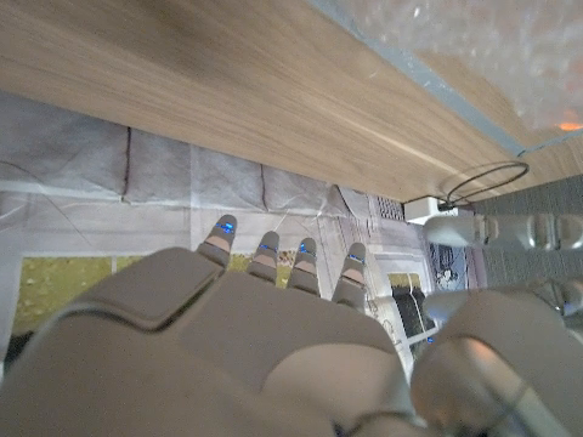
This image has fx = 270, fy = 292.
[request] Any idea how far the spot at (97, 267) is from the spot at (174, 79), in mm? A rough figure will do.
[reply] 206 millimeters
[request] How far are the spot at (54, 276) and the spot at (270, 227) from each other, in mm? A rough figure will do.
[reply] 249 millimeters
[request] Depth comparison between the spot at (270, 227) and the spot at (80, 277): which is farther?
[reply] the spot at (270, 227)
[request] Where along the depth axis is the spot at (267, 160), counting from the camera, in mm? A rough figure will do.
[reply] 443 millimeters
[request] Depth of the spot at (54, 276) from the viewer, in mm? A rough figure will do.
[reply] 302 millimeters
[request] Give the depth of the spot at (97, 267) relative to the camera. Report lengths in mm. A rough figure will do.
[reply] 320 millimeters
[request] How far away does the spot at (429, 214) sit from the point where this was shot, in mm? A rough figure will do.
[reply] 613 millimeters
